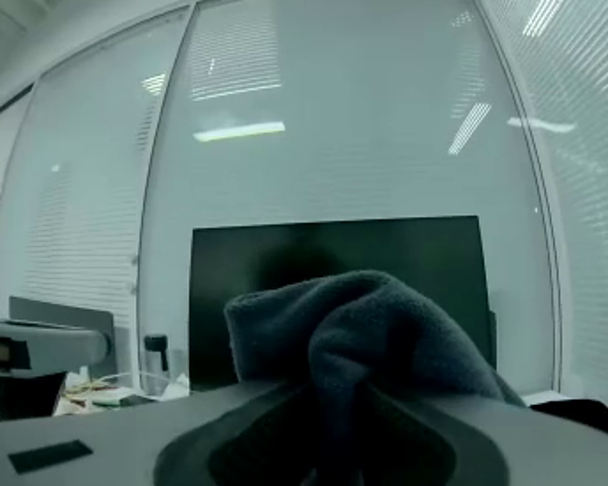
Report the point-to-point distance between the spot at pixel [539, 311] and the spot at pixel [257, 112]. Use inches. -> 41.8 inches
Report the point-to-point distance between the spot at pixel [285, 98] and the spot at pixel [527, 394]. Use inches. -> 45.9 inches
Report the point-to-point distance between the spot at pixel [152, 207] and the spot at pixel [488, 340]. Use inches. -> 39.8 inches
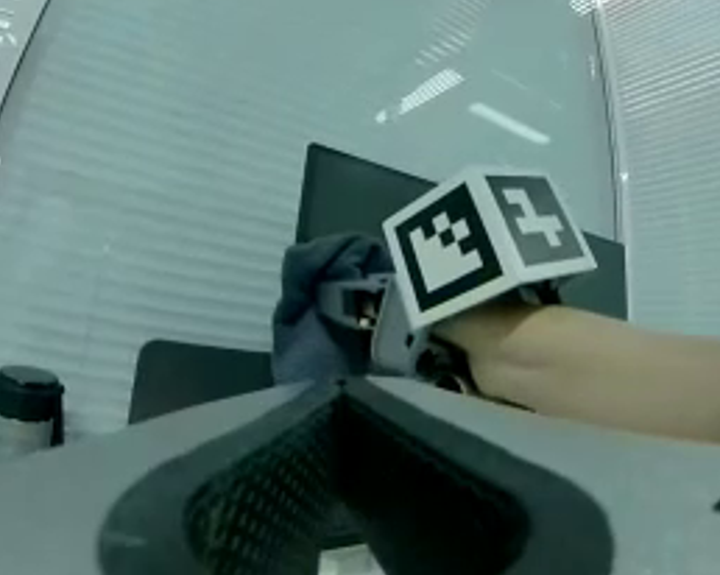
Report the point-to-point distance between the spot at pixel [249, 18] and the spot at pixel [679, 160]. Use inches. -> 40.8 inches
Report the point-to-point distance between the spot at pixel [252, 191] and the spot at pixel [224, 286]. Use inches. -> 5.2 inches
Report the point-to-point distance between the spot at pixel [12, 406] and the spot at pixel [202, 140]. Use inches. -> 14.8 inches
